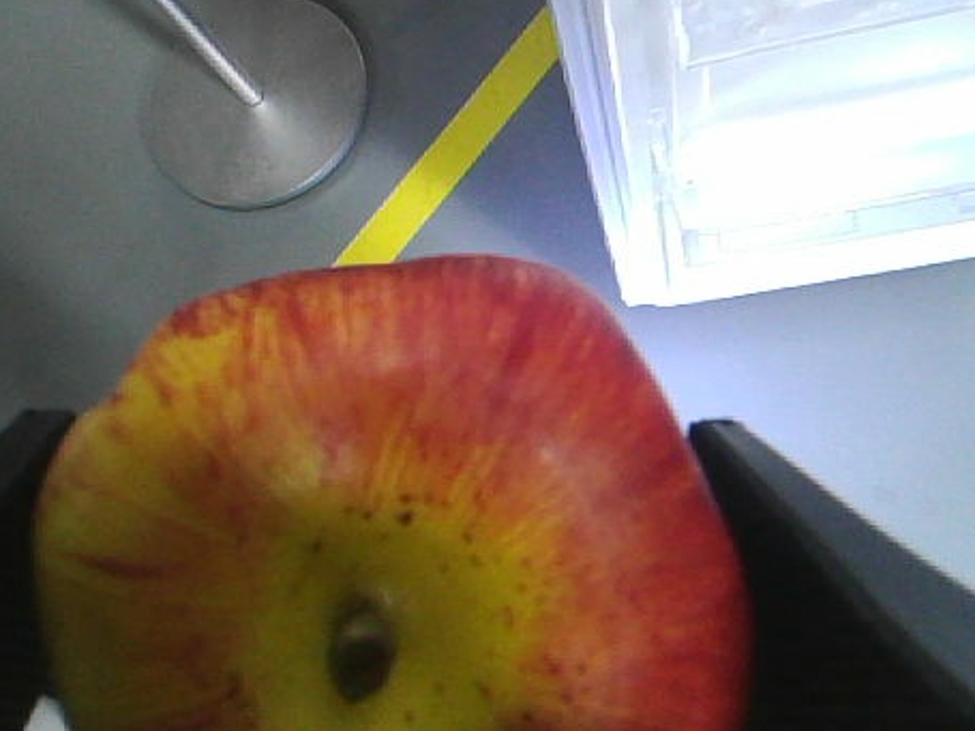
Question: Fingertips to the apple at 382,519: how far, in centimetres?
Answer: 2.8 centimetres

